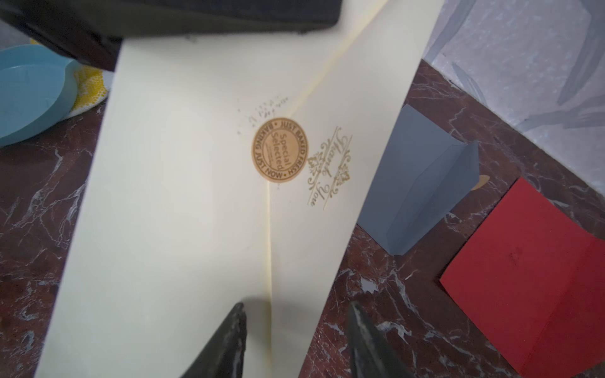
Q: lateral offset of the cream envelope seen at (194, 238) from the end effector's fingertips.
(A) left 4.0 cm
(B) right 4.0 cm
(A) left 4.0 cm
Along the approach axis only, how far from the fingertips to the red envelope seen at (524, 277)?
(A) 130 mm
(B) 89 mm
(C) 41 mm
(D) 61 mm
(A) 130 mm
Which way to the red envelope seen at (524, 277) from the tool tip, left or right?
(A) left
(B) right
(B) right
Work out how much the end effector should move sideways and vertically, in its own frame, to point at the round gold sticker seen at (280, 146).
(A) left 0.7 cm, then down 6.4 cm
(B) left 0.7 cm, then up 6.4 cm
(B) left 0.7 cm, then up 6.4 cm
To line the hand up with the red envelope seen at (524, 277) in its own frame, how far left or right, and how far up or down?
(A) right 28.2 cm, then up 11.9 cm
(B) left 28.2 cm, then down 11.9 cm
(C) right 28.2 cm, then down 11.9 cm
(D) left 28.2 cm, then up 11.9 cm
(C) right 28.2 cm, then down 11.9 cm
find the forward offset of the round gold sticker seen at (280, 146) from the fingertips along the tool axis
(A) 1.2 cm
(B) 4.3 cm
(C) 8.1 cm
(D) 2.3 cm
(D) 2.3 cm
